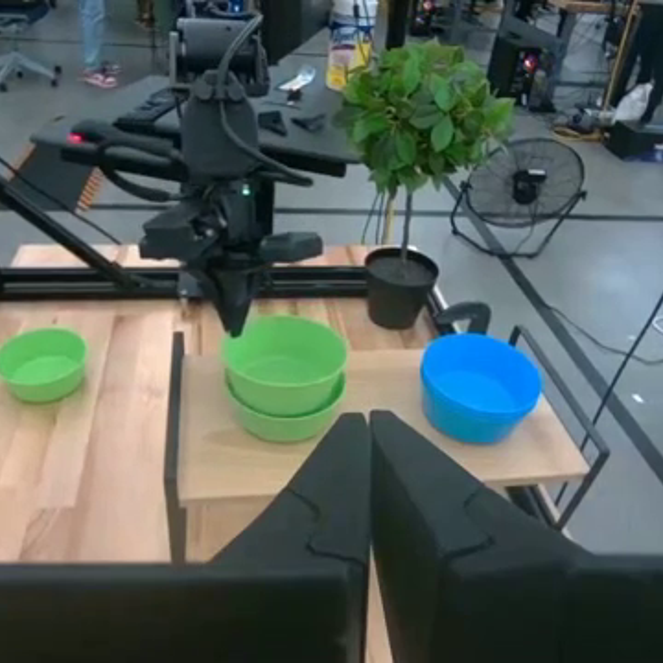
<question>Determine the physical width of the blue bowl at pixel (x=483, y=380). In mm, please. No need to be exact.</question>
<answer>113 millimeters</answer>
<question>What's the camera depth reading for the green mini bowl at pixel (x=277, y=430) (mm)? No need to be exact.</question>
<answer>554 millimeters</answer>
